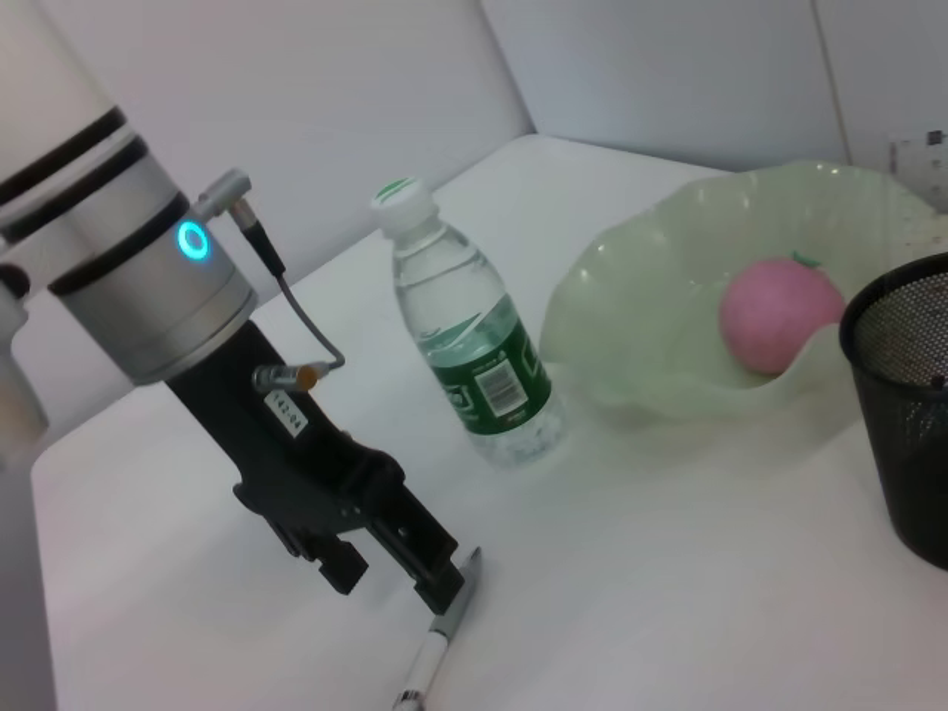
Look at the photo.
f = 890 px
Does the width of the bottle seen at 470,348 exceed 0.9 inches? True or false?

True

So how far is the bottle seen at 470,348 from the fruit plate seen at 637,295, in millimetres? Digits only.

144

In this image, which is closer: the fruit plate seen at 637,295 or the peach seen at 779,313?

peach

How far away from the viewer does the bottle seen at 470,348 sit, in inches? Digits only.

19.2

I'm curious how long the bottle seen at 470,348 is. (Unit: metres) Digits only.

0.182

